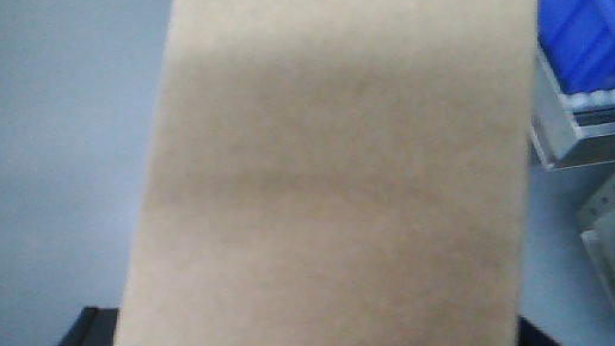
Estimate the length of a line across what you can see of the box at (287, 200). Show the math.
Real span ≈ 5.4 cm
Edge pixels: (146, 192), (524, 215)
Apparent span = √((524 − 146)² + (215 − 192)²) = 379 px
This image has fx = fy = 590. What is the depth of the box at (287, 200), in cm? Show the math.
Distance from the camera = focal length × real span ÷ apparent span = 590 × 5.4 ÷ 379 = 8.4 cm
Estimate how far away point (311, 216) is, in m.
0.08
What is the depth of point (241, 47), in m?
0.09
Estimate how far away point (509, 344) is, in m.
0.08
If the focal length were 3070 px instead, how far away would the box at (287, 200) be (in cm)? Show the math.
Distance from the camera = focal length × real span ÷ apparent span = 3070 × 5.4 ÷ 379 = 43.7 cm
